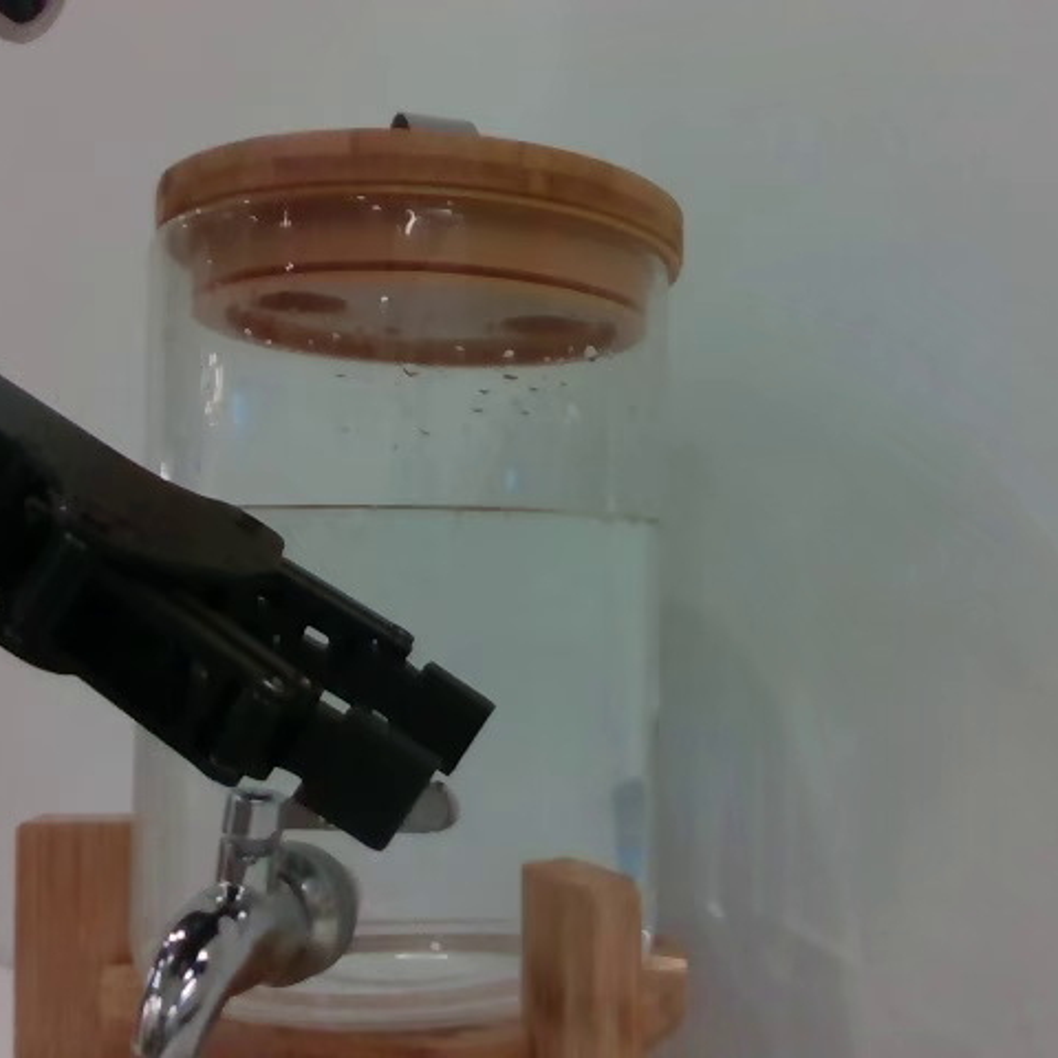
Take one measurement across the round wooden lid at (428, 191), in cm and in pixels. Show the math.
Physical span ≈ 13.5 cm
Edges: (173, 165), (682, 218)
Apparent span = √((682 − 173)² + (218 − 165)²) = 512 px
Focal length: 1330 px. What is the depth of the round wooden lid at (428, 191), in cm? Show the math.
Distance = focal length × physical span ÷ apparent span = 1330 × 13.5 ÷ 512 = 35.1 cm
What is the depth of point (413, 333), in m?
0.338
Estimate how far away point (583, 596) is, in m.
0.350
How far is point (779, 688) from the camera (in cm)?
46.7
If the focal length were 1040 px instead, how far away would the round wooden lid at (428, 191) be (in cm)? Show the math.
Distance = focal length × physical span ÷ apparent span = 1040 × 13.5 ÷ 512 = 27.4 cm
